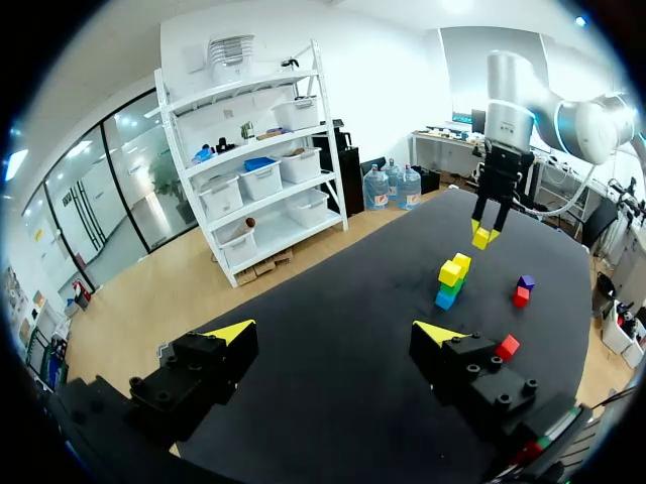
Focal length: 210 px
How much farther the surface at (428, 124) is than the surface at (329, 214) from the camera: 0.74 m.
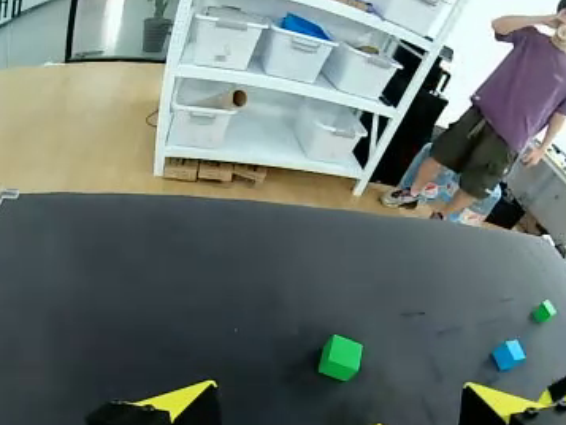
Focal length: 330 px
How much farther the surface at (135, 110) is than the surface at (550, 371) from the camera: 1.60 m.
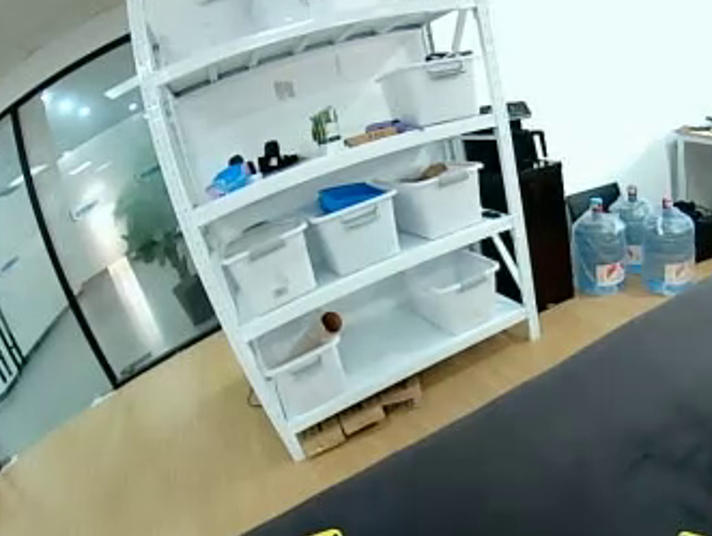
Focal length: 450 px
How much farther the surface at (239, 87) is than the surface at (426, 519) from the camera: 1.33 m.
